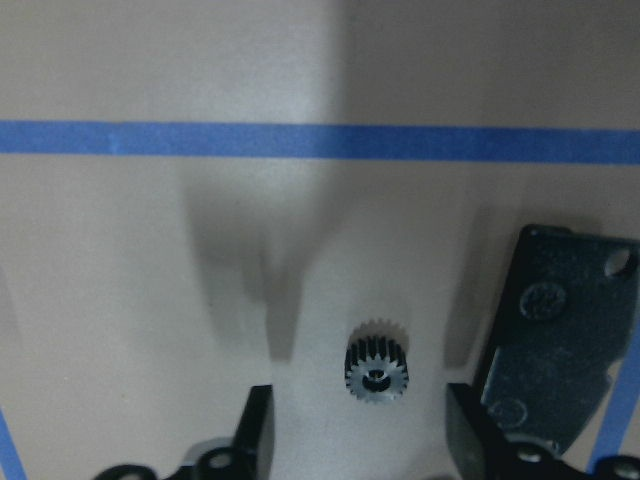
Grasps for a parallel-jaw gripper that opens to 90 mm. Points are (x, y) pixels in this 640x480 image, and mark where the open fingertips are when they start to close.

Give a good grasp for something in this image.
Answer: [[313, 370], [437, 362]]

